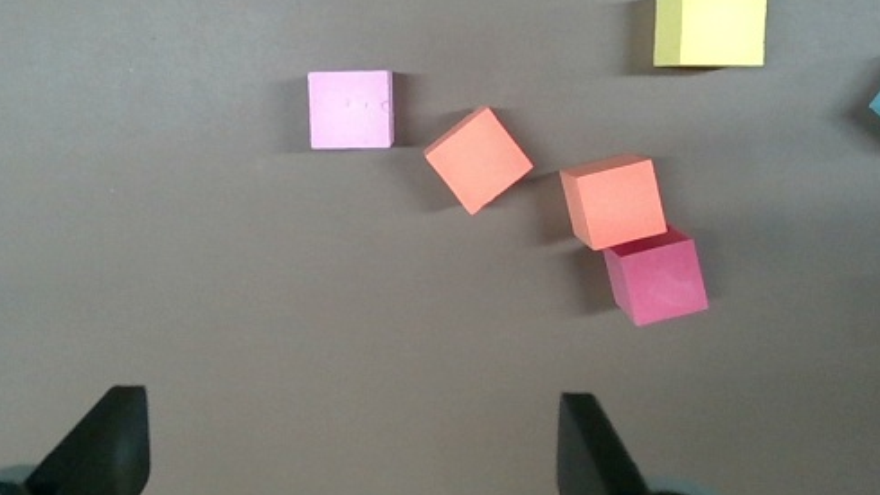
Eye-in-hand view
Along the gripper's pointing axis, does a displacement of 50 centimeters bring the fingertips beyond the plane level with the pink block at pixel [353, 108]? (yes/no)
Yes

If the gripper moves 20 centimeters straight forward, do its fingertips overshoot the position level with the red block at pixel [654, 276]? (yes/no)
No

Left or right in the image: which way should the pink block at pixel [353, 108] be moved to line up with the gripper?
Right

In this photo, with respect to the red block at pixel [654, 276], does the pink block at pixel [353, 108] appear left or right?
Left

